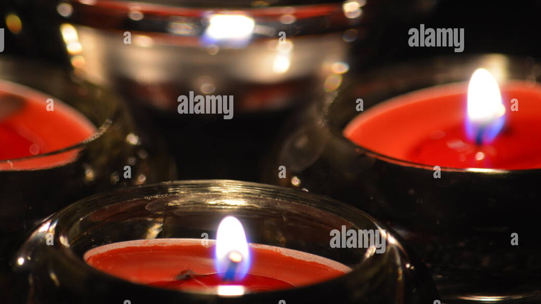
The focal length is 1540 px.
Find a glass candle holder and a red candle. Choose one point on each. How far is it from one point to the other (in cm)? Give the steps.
Glass candle holder: pixel (192, 217), depth ≈ 21.6 cm
Red candle: pixel (203, 269), depth ≈ 21.3 cm
Offset in the image plane ≈ 0.7 cm
Depth offset = 21.6 - 21.3 = 0.3 cm
Total distance = √(offset in the image plane² + depth offset²) = √(0.7² + 0.3²) = 0.8 cm
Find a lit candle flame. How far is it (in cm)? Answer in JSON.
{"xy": [484, 108], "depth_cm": 25.4}
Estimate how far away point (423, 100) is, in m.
0.272
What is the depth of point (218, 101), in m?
0.278
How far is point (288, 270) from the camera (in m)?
0.213
